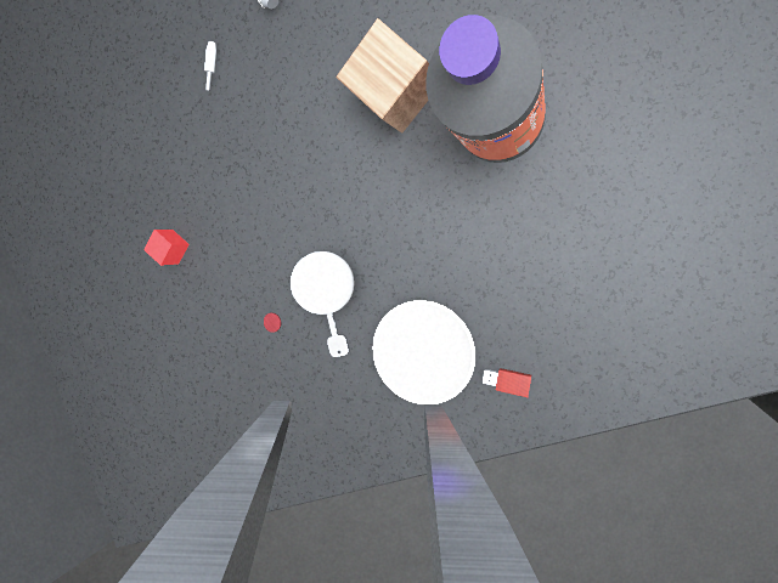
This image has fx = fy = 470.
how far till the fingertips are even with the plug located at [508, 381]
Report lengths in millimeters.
197 mm
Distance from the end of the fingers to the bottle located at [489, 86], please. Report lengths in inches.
7.6 in
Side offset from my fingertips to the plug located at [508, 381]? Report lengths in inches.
4.3 in right
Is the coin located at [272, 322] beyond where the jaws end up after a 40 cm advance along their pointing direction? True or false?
False
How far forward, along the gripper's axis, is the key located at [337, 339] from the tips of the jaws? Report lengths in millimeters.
257 mm
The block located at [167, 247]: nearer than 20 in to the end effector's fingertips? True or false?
True
